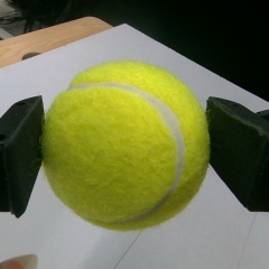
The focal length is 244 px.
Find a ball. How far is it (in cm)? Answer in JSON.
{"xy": [125, 145], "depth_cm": 8.2}
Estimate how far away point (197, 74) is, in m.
0.485
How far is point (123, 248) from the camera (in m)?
0.227
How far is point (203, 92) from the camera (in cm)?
44.3
